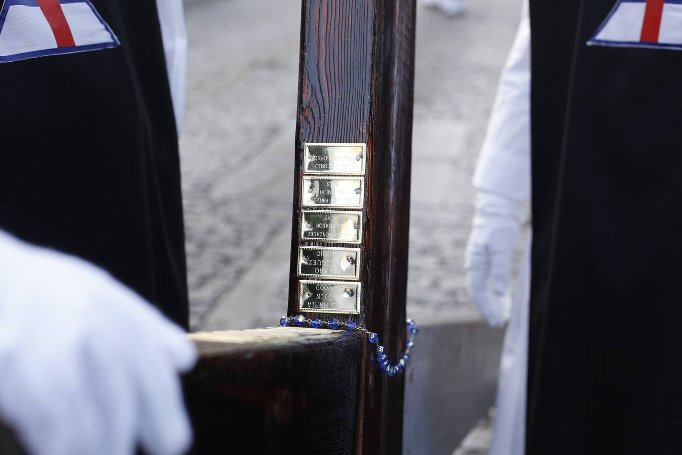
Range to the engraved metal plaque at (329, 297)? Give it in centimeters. Looks like 100.3 cm.
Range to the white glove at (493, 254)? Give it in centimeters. Looks like 145.0 cm.
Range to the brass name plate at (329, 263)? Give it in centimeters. Looks like 100.5 cm.
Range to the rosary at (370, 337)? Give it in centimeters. Looks like 98.1 cm.
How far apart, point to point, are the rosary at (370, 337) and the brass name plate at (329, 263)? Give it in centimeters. They're about 8.4 cm apart.
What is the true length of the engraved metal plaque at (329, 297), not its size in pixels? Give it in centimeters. Probably 5.9 cm.
